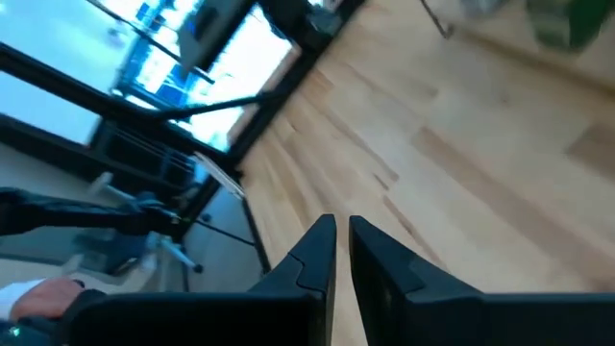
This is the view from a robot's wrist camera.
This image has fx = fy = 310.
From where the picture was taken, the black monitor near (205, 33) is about 964 millimeters away.
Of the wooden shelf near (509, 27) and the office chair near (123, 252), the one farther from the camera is the office chair.
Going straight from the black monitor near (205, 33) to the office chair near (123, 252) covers 1736 millimeters.
